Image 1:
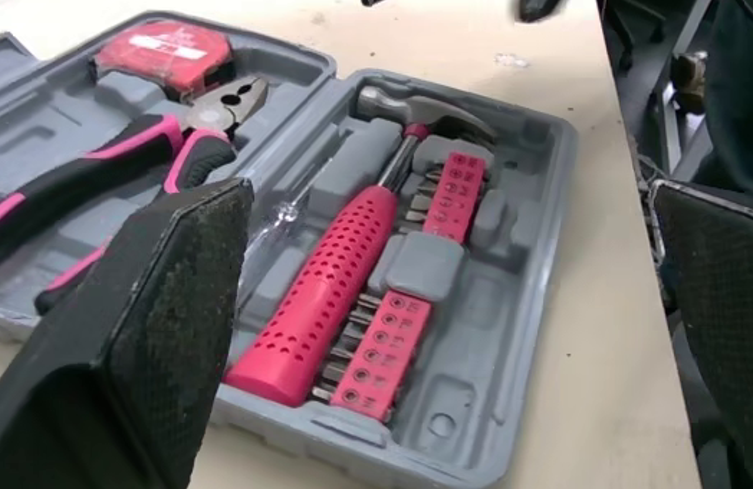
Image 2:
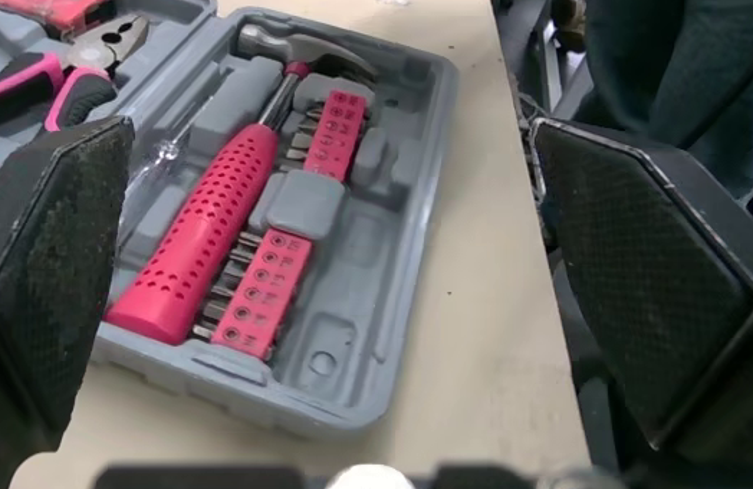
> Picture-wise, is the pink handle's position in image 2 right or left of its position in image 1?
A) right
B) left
B
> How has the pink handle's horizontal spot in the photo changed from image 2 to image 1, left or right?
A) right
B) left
A
